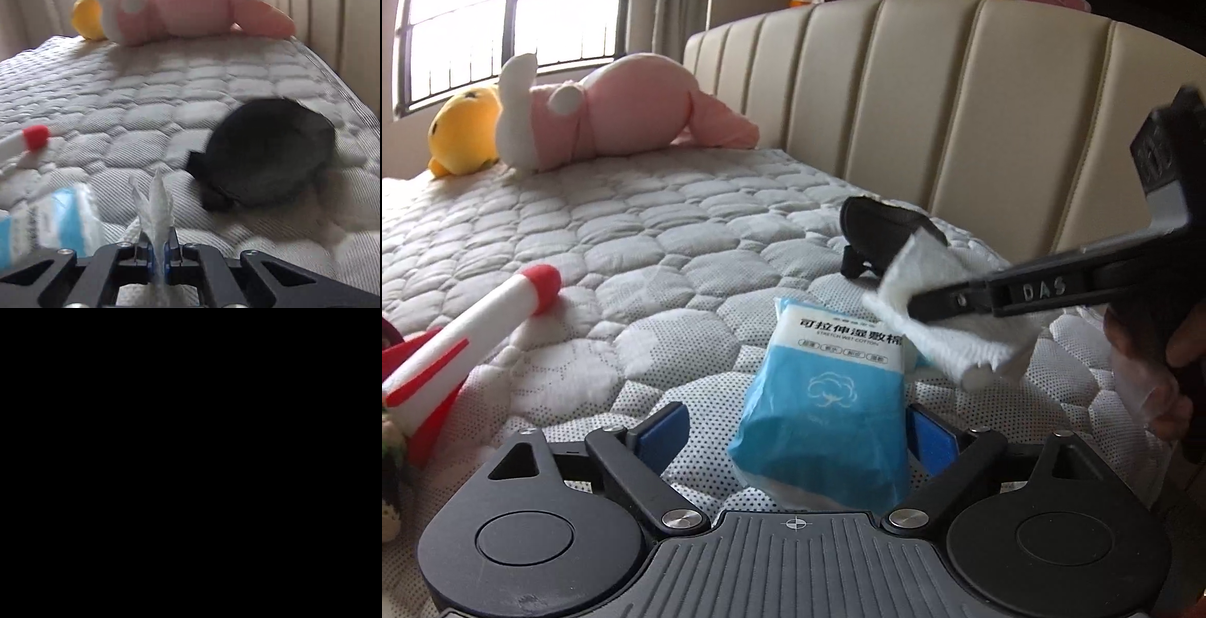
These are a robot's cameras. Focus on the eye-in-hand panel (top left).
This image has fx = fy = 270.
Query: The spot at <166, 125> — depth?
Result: 32.2 cm
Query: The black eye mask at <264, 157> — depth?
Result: 22.0 cm
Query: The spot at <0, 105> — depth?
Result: 55.0 cm
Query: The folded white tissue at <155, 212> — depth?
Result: 12.4 cm
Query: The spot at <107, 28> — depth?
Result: 66.5 cm
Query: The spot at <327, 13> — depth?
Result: 43.4 cm
